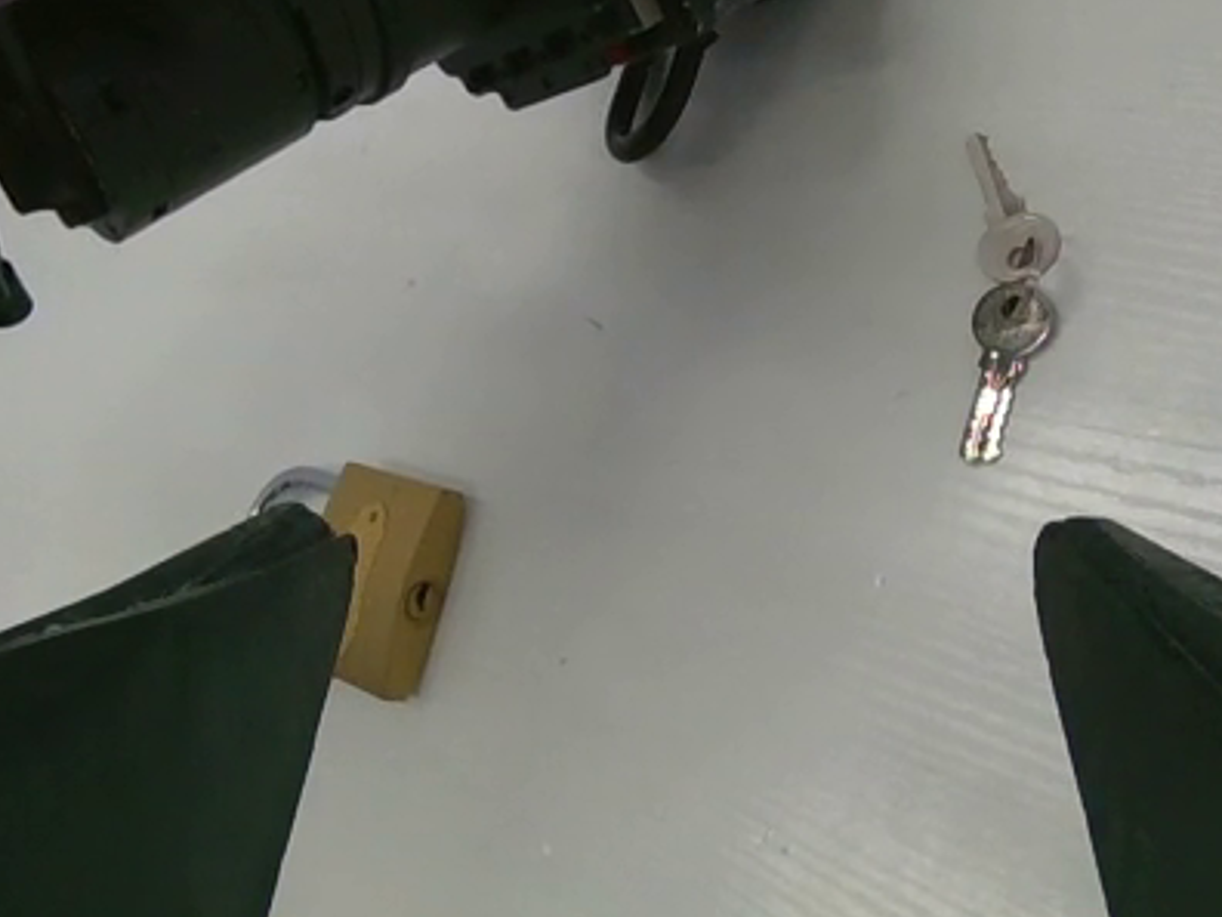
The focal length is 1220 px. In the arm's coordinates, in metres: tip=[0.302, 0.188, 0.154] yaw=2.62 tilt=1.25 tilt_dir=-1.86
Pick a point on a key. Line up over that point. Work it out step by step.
Key: pixel (1013, 319)
Where the gripper would land: (1080, 636)
Error right in the image ~ -0.010 m
Error up in the image ~ 0.075 m
Image right, in the arm's axes = (cos(yaw), sin(yaw)) = (cos(2.62), sin(2.62)) = (-0.867, 0.498)
Image up, in the arm's axes = (-sin(yaw), cos(yaw)) = (-0.498, -0.867)
Move = error right * image right + error up * image up = -0.010 * (-0.867, 0.498) + 0.075 * (-0.498, -0.867) = (-0.029, -0.070) m
Goal = tip + move = (0.302, 0.188) + (-0.029, -0.070) = (0.273, 0.118) m
Length of the move = sqrt((-0.029)**2 + (-0.070)**2) = 0.076 m
Lined up to begin with (within 0.02 m)? 0.076 >= 0.02, so no
